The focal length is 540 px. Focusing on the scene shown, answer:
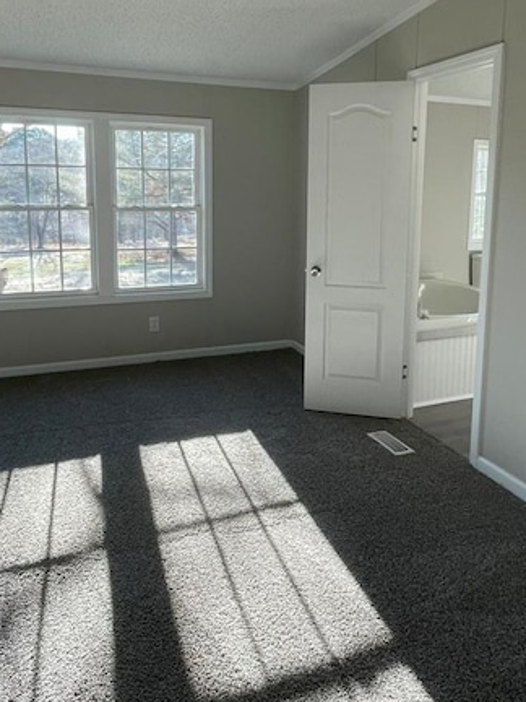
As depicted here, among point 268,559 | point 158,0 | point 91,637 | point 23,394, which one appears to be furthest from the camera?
point 23,394

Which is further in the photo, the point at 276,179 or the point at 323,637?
the point at 276,179

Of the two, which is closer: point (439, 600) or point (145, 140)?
point (439, 600)

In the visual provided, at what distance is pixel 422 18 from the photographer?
2.93m

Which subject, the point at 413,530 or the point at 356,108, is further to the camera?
the point at 356,108

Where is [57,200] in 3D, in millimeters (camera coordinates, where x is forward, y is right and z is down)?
(4205, -1641, -1229)

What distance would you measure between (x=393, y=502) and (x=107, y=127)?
3.42m

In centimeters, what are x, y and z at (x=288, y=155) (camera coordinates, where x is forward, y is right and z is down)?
(475, 23, -182)

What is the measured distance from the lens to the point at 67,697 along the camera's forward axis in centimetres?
178

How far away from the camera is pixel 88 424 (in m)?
3.58

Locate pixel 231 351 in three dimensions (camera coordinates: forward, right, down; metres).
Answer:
(5.06, -0.29, -0.05)

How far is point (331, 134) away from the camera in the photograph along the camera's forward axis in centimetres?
330

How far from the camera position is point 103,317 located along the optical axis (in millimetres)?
4590

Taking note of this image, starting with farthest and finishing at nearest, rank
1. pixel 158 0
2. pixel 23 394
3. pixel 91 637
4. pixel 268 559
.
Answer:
pixel 23 394 > pixel 158 0 > pixel 268 559 > pixel 91 637

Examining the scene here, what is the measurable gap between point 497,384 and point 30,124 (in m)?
3.75

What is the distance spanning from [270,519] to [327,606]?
0.56 m

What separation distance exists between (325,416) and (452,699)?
2.05m

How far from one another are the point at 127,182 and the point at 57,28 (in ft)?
4.38

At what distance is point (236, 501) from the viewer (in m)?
2.75

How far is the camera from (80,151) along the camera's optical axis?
13.6 ft

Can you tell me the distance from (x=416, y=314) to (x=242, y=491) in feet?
5.29

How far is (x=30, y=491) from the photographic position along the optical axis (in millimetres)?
2838

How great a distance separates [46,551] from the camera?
2.40 meters
